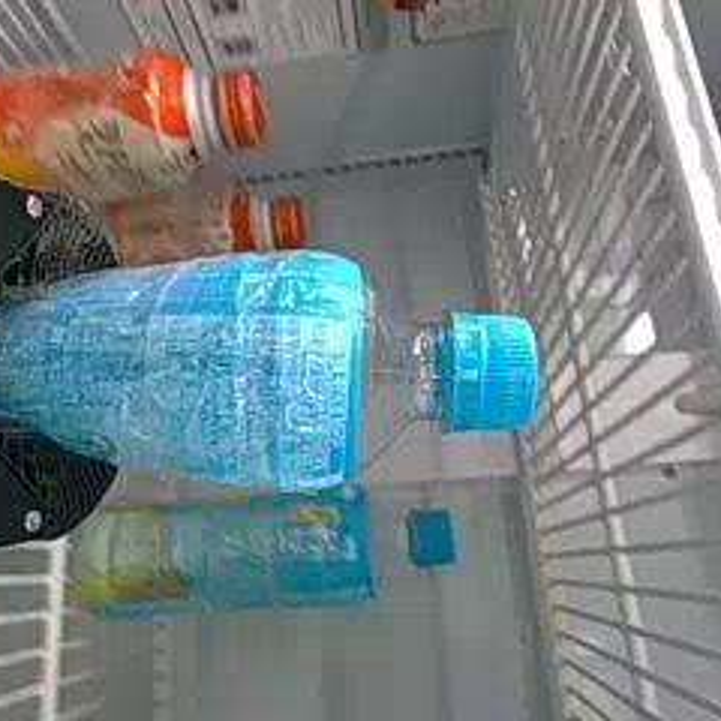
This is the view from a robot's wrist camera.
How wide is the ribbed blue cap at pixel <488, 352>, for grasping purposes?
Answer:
~0.9 in
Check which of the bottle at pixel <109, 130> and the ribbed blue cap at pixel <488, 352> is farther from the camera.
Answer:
The bottle
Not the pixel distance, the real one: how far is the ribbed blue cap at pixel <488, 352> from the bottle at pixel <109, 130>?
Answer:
~8.6 in
